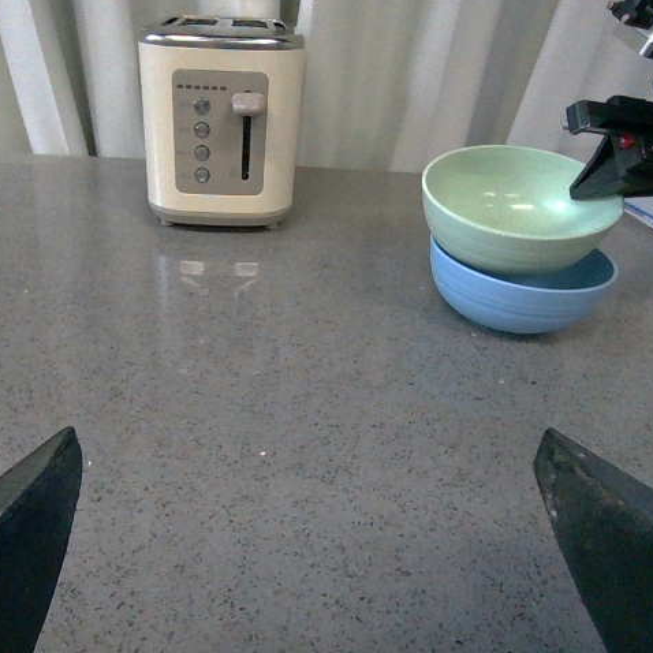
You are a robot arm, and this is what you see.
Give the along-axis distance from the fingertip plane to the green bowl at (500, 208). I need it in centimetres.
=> The green bowl at (500, 208) is 36.9 centimetres ahead.
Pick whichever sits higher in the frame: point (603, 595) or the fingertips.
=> The fingertips are higher in the frame.
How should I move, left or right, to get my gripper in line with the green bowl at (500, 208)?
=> Right for the green bowl at (500, 208).
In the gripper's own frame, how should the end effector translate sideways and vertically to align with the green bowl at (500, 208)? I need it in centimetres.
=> Go 20.0 centimetres to the right and 6.7 centimetres down.
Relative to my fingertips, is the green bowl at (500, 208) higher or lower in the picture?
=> The green bowl at (500, 208) is higher in the picture.
